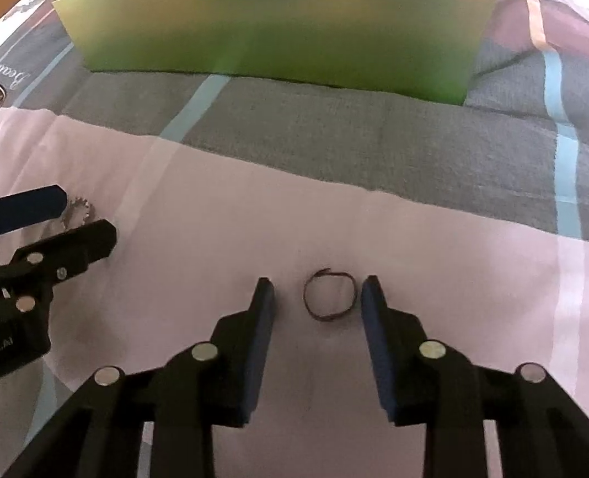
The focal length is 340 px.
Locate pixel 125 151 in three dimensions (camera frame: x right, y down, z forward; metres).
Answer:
(-0.097, -0.047, 0.171)

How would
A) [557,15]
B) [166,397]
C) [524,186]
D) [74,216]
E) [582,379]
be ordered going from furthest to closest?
[557,15] → [74,216] → [524,186] → [582,379] → [166,397]

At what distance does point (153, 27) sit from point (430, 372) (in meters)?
0.214

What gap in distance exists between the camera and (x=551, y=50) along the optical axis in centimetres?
16.6

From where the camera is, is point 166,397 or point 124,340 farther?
point 124,340

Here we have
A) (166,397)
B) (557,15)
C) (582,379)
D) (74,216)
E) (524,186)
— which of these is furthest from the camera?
(557,15)

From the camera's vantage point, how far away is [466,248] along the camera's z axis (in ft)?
0.420

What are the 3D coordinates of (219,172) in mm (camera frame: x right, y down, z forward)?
(-36, -31, 157)

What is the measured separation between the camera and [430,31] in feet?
0.398

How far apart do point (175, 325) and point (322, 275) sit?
6.3 centimetres

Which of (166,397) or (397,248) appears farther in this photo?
(397,248)

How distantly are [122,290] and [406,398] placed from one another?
0.123m

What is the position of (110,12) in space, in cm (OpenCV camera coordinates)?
(-11.9, -13.5, 15.4)

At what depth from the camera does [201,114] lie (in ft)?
0.575

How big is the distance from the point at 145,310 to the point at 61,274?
0.039 m

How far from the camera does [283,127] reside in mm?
164

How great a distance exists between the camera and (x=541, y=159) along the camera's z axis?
0.455 feet

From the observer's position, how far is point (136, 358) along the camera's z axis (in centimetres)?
12.4

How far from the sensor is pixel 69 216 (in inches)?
6.19

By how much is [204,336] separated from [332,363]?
1.95 inches

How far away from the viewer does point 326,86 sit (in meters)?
0.173

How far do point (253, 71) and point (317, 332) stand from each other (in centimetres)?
14.6

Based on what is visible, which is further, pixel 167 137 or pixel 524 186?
pixel 167 137
